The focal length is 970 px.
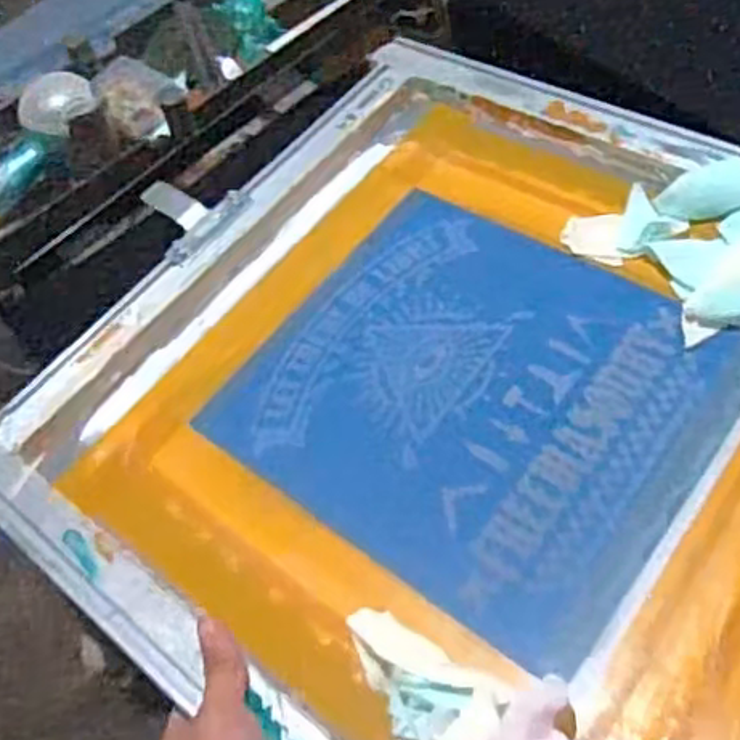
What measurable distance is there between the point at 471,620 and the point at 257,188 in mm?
403

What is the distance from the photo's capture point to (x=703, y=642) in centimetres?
55.5

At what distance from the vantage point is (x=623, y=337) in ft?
2.226

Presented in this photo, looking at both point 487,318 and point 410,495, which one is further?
point 487,318

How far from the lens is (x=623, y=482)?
62.1 centimetres

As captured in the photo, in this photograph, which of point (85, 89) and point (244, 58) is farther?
point (244, 58)

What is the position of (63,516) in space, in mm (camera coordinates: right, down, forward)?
(-205, 95, 681)

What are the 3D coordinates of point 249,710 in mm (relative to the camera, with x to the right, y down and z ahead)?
(-65, 180, 565)

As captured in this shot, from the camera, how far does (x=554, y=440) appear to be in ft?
2.124

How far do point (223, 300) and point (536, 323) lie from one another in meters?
0.252

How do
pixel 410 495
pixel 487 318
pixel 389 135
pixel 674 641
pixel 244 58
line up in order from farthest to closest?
pixel 244 58 → pixel 389 135 → pixel 487 318 → pixel 410 495 → pixel 674 641

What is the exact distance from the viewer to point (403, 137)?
83.9 cm

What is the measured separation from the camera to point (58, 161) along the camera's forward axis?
2.863 feet

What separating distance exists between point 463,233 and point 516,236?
1.69 inches

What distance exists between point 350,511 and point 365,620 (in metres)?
0.080

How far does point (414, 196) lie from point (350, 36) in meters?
0.251

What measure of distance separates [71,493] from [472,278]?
32.5 cm

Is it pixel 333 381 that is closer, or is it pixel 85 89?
pixel 333 381

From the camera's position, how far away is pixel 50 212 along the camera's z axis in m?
0.883

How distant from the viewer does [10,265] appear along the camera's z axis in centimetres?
88.5

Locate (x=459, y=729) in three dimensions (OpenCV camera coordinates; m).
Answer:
(0.046, 0.179, 0.531)

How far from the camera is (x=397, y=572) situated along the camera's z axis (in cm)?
62.3

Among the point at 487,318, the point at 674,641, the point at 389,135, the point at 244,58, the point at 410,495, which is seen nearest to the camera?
the point at 674,641
